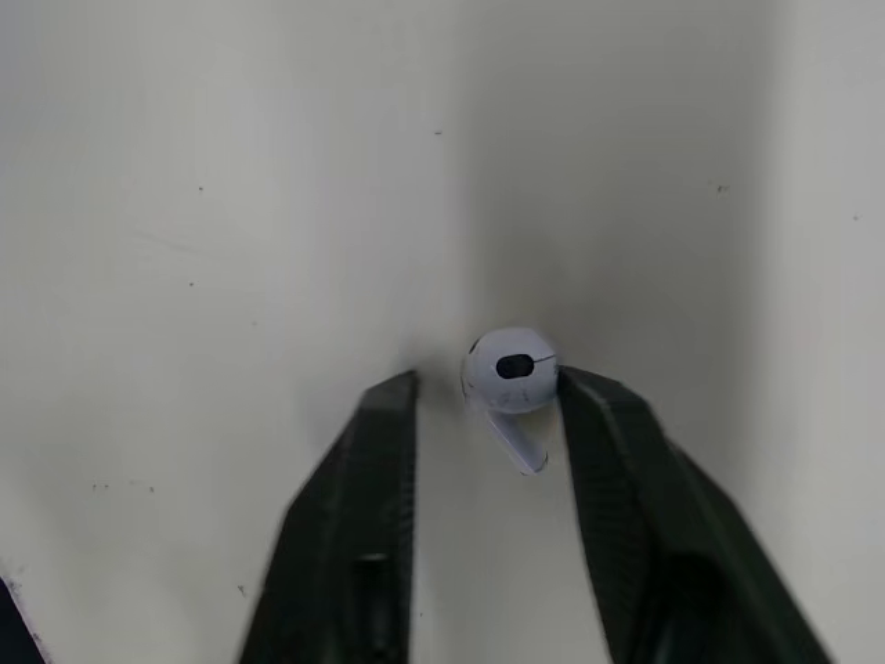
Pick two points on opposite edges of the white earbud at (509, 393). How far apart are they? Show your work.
Actual span ≈ 2.4 cm
Endpoints: (509, 328), (509, 454)
Span in pixels = 454 − 328 = 126 px
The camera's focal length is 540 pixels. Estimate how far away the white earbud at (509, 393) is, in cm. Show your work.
Distance = focal length × actual span ÷ span in pixels = 540 × 2.4 ÷ 126 = 10.3 cm
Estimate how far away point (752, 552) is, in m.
0.065
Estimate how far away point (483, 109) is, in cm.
9.1
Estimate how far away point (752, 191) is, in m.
0.096
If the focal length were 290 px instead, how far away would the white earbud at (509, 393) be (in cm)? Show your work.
Distance = focal length × actual span ÷ span in pixels = 290 × 2.4 ÷ 126 = 5.5 cm
